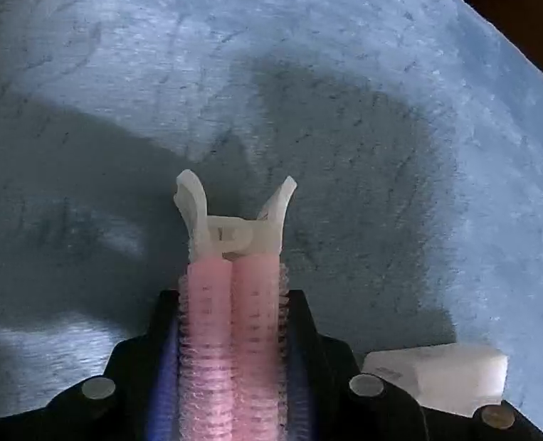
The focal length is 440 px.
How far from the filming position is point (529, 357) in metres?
0.211

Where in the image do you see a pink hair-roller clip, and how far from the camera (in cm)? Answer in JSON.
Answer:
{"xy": [232, 400], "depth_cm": 10.4}

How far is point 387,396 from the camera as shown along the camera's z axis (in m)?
0.077

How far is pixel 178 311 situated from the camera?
108 millimetres

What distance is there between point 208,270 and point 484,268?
0.142m

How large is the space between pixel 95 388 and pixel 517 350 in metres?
0.214

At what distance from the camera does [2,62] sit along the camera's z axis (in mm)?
101

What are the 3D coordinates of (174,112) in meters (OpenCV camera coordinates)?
(-0.028, -0.032, 0.125)

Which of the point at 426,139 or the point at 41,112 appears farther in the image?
the point at 426,139

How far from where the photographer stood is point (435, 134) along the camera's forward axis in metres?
0.175

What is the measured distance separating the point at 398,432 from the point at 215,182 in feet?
0.288

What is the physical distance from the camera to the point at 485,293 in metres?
0.189

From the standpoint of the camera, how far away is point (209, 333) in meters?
0.104

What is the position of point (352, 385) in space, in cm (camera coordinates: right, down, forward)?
(1.6, 3.2, 8.1)

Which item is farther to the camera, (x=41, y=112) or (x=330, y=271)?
(x=330, y=271)

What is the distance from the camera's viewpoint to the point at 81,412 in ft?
0.229

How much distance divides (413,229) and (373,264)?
0.081ft

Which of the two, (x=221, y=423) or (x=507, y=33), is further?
(x=507, y=33)
